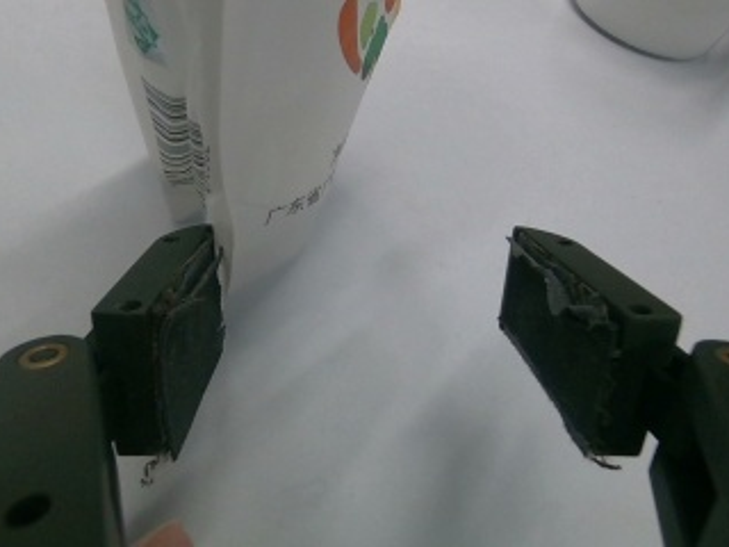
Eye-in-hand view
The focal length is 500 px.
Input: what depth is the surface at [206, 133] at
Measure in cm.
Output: 8.7 centimetres
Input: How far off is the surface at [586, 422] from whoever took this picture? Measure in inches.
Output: 3.1 inches
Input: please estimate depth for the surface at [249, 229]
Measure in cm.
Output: 9.5 centimetres
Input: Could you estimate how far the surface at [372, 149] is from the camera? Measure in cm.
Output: 16.5 centimetres
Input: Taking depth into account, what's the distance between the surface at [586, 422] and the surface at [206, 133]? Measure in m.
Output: 0.080 metres
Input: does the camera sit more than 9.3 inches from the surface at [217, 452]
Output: No
